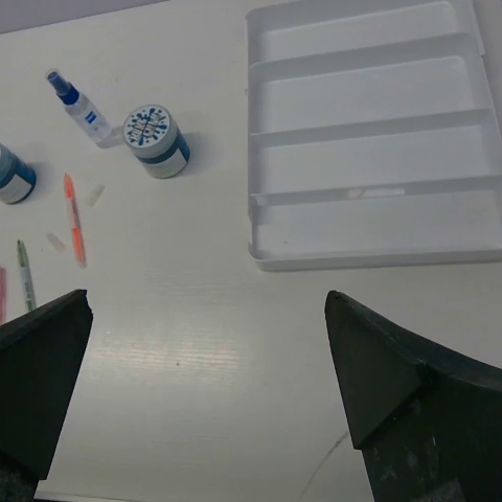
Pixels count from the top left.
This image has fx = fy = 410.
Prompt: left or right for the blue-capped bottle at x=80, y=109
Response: Left.

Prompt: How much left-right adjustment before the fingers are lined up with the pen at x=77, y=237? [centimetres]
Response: Left 18.5 cm.

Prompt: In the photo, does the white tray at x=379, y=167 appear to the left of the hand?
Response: No.

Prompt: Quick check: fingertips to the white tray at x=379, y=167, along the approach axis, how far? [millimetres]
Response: Roughly 292 mm.

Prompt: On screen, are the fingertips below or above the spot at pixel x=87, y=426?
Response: Above.

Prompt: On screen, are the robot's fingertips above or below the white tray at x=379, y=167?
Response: Below.

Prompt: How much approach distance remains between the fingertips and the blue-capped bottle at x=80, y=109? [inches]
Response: Roughly 14.6 in.

